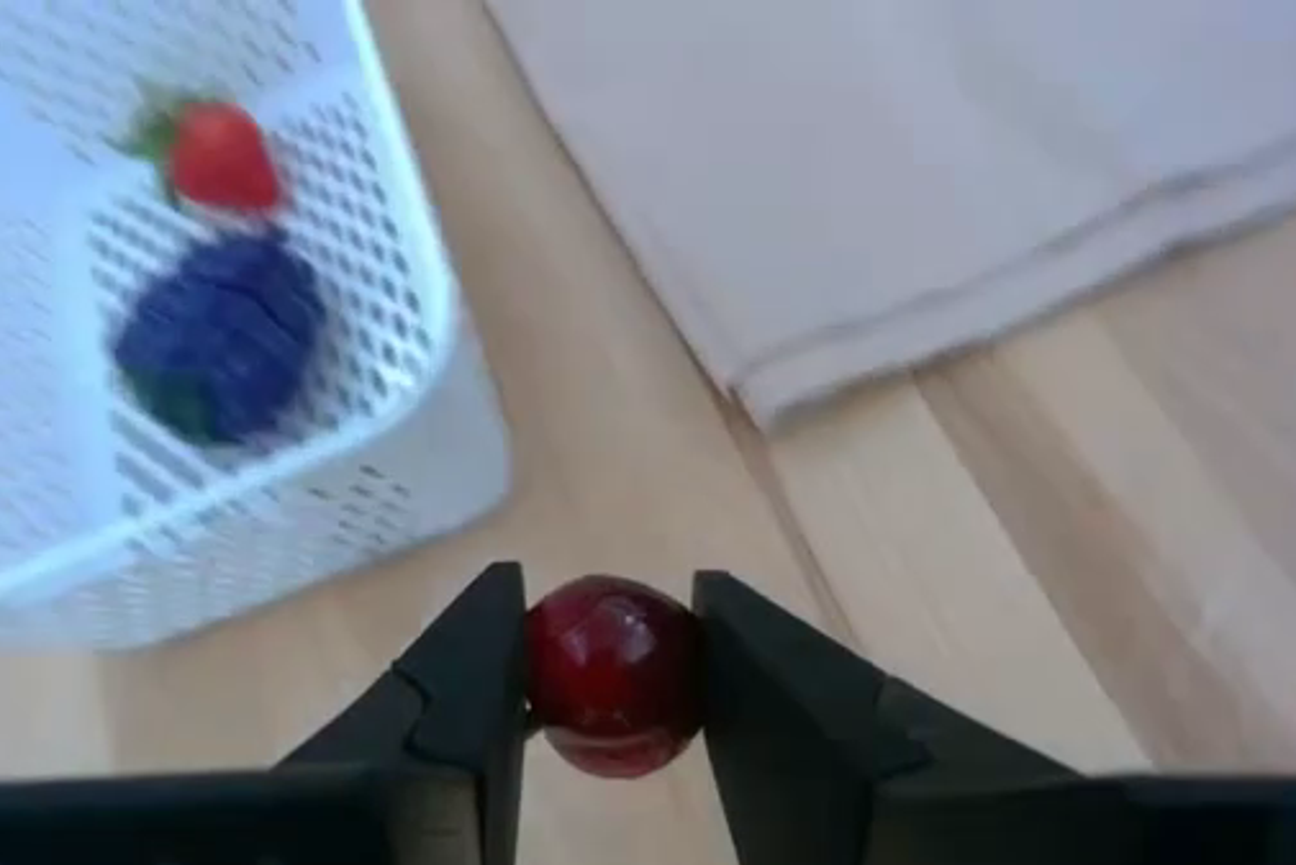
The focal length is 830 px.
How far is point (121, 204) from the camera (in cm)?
27.5
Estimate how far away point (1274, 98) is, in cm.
20.4
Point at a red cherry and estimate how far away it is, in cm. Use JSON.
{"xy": [614, 640], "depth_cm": 8.7}
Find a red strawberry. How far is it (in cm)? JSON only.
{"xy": [198, 137], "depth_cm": 24.3}
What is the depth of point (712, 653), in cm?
9.3
